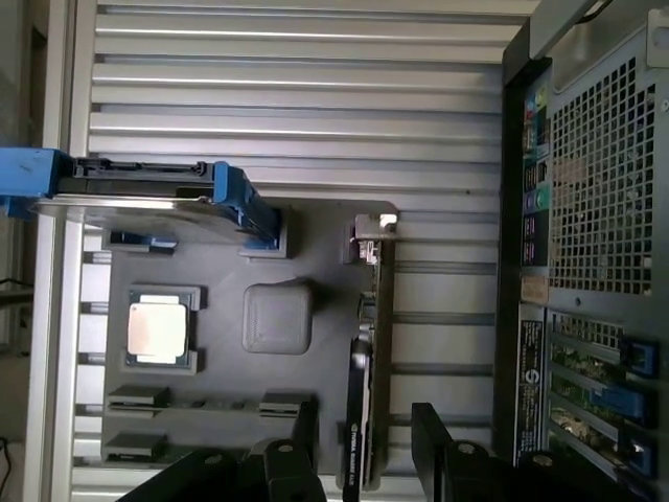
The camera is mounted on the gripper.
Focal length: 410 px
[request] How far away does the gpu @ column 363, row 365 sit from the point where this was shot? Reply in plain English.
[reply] The estimated depth of the gpu @ column 363, row 365 from the camera is 0.24 m.
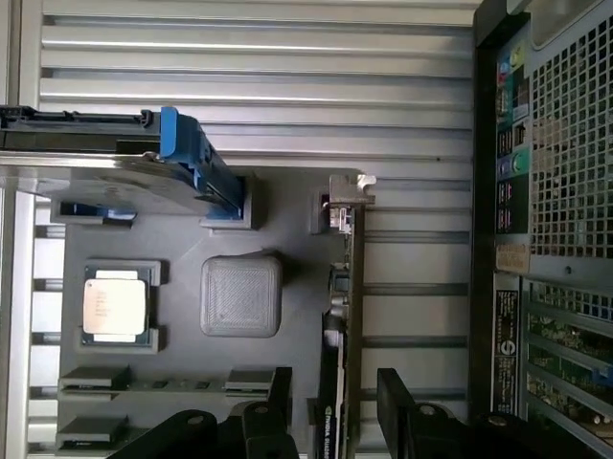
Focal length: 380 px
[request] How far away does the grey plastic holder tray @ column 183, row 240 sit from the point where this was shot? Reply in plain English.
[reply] The estimated depth of the grey plastic holder tray @ column 183, row 240 from the camera is 0.28 m.
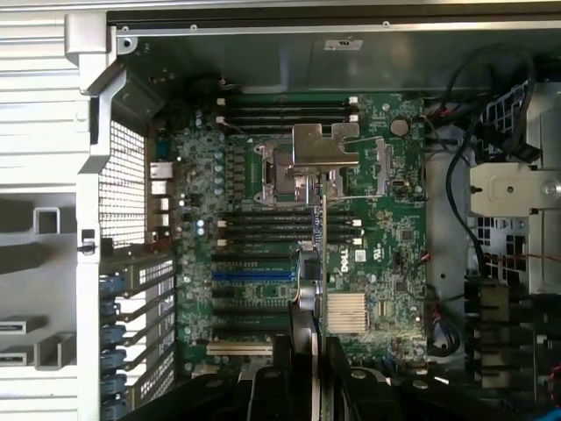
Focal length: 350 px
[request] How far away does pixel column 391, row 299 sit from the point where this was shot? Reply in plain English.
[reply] The estimated depth of pixel column 391, row 299 from the camera is 0.39 m.
